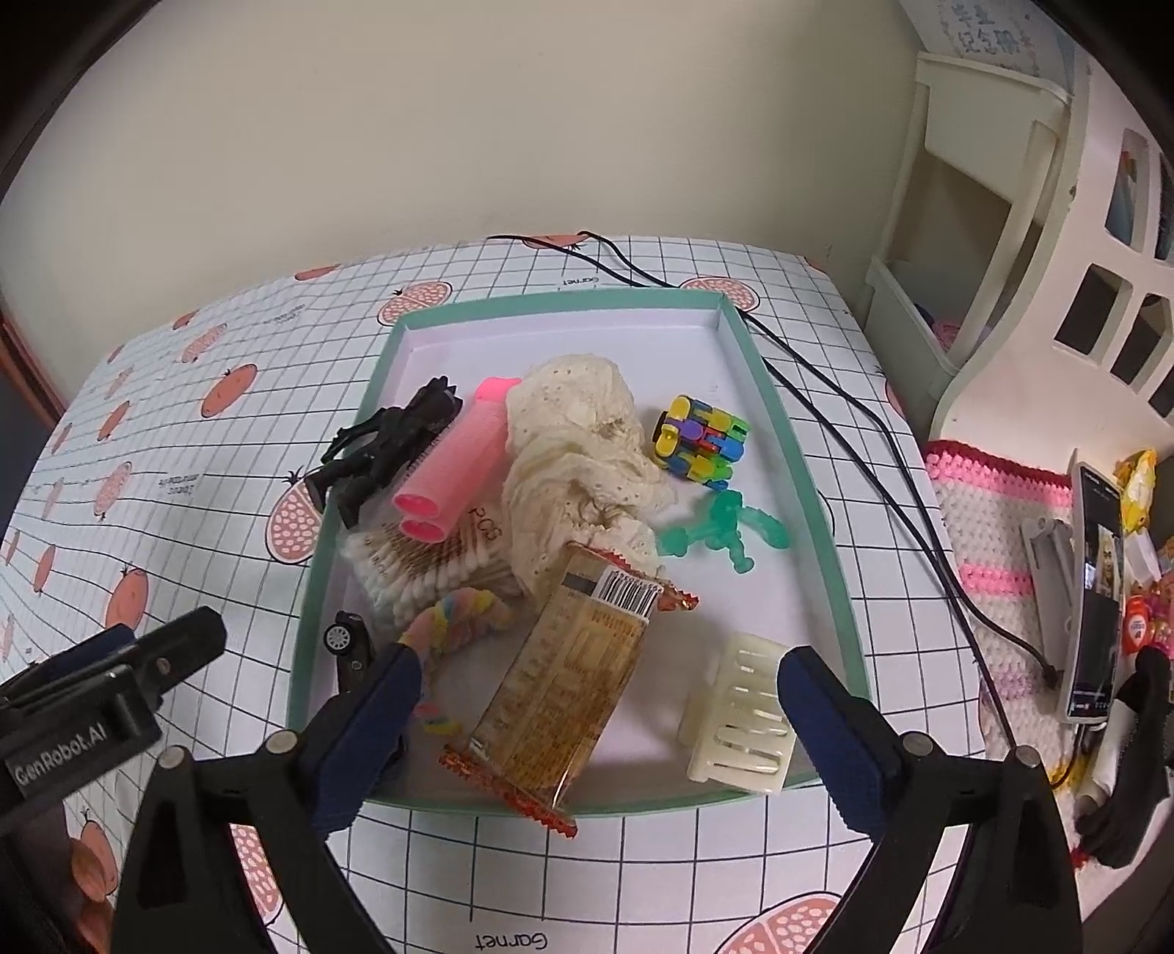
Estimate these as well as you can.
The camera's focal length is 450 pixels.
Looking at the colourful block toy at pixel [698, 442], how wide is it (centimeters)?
Close to 4.2 centimeters.

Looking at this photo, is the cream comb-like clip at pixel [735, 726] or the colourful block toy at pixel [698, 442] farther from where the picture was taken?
The colourful block toy, by depth.

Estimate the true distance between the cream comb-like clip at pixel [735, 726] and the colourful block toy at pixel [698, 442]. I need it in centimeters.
Around 12.5 centimeters, point to point.

